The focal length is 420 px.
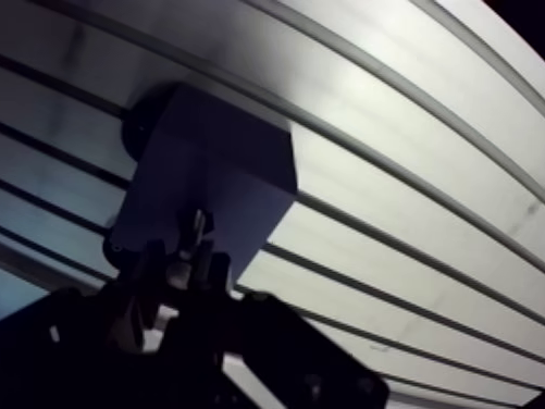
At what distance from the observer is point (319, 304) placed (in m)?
0.344

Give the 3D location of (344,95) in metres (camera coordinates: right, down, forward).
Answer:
(0.043, -0.065, 0.240)

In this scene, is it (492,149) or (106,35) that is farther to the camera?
(492,149)

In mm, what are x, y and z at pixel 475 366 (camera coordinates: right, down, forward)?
(236, 184, 413)

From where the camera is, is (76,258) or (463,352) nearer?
(76,258)

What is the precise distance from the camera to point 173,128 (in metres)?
0.187

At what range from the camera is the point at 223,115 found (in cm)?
22.5

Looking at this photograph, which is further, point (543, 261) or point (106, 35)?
point (543, 261)

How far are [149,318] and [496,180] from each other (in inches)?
9.94

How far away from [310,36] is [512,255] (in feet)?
0.814

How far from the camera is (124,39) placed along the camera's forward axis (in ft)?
0.723

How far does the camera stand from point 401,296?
340 mm

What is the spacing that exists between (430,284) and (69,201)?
0.976 feet

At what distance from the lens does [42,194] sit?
28.0 centimetres

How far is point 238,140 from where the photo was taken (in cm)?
21.1

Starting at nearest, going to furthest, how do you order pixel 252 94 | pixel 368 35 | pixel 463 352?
pixel 368 35 < pixel 252 94 < pixel 463 352

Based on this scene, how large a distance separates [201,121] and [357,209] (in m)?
0.132

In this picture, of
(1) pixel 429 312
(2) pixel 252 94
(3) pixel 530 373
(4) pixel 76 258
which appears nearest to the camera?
(2) pixel 252 94

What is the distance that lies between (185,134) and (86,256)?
0.605ft

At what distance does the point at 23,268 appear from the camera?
0.316 meters

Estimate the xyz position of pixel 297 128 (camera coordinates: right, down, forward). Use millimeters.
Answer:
(15, -46, 254)

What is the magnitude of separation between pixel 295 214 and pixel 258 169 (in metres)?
0.098

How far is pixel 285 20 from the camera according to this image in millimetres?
222
